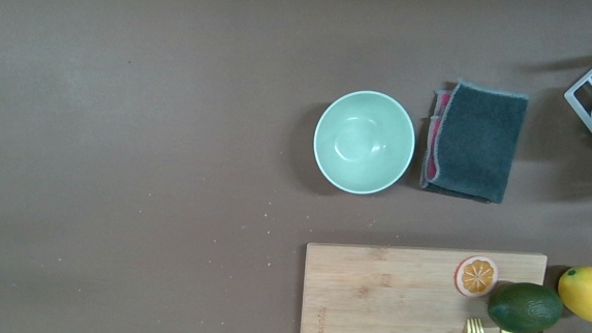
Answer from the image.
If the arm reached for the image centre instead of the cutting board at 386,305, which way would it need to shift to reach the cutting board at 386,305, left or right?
right
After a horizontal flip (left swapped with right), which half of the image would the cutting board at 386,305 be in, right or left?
left
